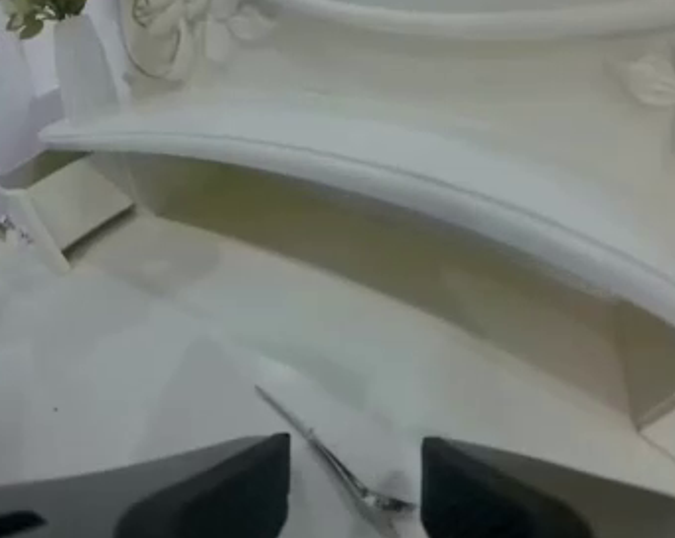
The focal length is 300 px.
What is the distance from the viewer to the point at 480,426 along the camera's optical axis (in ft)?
0.381

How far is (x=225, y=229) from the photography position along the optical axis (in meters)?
0.230

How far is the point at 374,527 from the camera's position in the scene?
9.0cm

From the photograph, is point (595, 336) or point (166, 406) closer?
point (166, 406)

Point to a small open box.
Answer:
(66, 203)

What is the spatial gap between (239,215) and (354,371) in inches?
6.59

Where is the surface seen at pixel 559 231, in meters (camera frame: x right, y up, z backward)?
(0.067, 0.013, -0.078)

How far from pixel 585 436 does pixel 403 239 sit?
0.168 meters

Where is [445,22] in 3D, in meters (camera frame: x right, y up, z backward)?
(0.057, 0.137, -0.133)

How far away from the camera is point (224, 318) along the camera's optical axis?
0.166m

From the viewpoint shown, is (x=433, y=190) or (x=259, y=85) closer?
(x=433, y=190)

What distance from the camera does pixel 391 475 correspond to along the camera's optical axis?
104mm

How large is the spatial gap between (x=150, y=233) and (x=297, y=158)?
0.184 m

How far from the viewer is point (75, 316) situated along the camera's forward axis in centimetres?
16.6

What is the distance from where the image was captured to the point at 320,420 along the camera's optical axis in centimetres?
12.2

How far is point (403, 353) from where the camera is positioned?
14.7cm

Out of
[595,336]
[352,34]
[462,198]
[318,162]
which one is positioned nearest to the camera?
[462,198]

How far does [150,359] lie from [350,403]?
0.110 m
